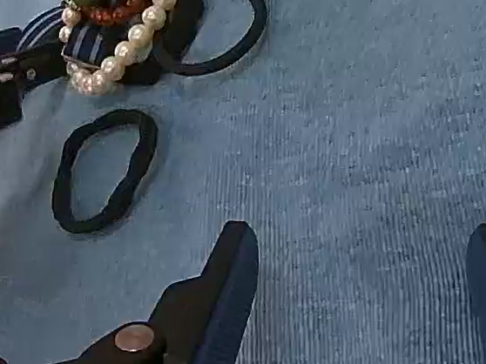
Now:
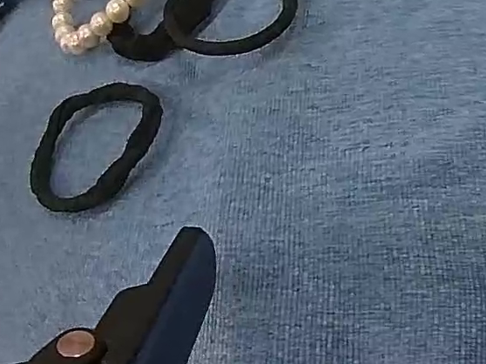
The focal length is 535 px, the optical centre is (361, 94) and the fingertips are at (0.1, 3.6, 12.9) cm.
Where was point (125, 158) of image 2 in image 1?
[129, 177]
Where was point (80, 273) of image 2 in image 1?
[103, 284]
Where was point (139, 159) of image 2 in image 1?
[142, 176]
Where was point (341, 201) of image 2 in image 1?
[313, 192]
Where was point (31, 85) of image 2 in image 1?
[44, 119]
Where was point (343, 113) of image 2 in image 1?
[311, 109]
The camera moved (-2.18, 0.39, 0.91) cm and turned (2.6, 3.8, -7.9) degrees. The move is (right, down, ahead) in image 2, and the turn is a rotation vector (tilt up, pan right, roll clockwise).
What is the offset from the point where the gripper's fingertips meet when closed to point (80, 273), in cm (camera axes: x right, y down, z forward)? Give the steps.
Match in image 1: (103, 284)
Lens distortion: too large to triangulate
Estimated depth: about 14.4 cm
Right of the camera: about -8.8 cm
Down from the camera: about 5.6 cm
From the fingertips = (right, down, depth) - fingertips = (-8.8, 5.6, 14.4) - (0.1, 3.6, 12.9) = (-8.9, 2.0, 1.5) cm
Would closing now pinch that exact spot? no
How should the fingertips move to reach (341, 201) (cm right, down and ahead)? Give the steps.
Match in image 1: (313, 192)
Lens distortion: small
Without the rotation = (313, 192) rotated by (-2.6, -3.8, 7.9) degrees = (261, 208)
Disparity in x = 261 - 341 = -80 px
Pixels from centre = 261 - 361 = -100 px
Depth = (focal length * move right - pixels from centre * move ahead) / disparity = (535 * (-2.18) - (-100) * 0.91) / (-80) = (-1166.3 - (-91)) / (-80) = -1075.3 / (-80) = 13.4 cm
Right of the camera = (x - centre x) * depth / focal length = (341 - 361) * 13.4 / 535 = -0.5 cm
Down from the camera = (y - centre y) * depth / focal length = (201 - 94) * 13.4 / 535 = 2.7 cm
From the fingertips = (right, down, depth) - fingertips = (-0.5, 2.7, 13.4) - (0.1, 3.6, 12.9) = (-0.6, -0.9, 0.5) cm
Would closing now pinch that exact spot? maybe
